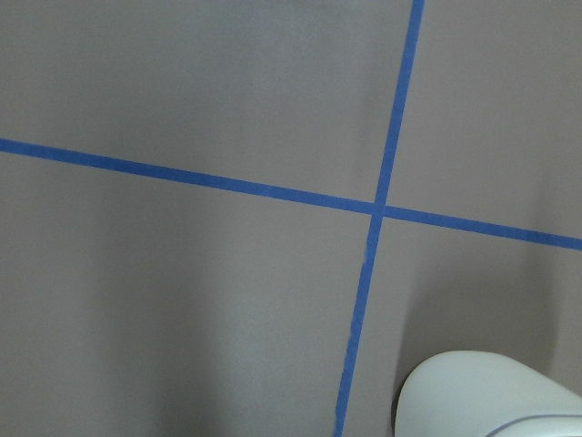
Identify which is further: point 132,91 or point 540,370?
point 540,370

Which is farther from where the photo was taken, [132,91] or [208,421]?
[208,421]

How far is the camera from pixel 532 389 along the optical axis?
28.1 cm

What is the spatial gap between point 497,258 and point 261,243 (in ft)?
0.681

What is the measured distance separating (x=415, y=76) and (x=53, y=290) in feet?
1.134

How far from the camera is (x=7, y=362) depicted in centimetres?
34.1

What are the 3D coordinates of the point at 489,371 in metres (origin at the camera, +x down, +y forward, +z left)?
(0.115, 0.312, -0.147)

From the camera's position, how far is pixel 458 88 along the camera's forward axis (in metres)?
0.356

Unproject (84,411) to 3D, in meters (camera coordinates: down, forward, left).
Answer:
(0.162, 0.348, 0.173)

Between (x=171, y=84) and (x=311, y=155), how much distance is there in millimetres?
126

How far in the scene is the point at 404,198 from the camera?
0.358 meters

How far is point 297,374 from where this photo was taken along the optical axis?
1.185 feet

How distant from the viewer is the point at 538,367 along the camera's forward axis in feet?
1.244

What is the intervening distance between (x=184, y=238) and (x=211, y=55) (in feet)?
0.487

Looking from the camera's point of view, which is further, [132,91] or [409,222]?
[409,222]

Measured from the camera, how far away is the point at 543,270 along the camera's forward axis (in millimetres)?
373

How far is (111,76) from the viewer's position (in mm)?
332

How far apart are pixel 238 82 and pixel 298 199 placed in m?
0.107

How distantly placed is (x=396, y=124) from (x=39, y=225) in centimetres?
30.2

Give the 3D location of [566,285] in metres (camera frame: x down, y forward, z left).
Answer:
(0.061, 0.376, -0.247)

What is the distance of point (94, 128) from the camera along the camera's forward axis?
334 millimetres
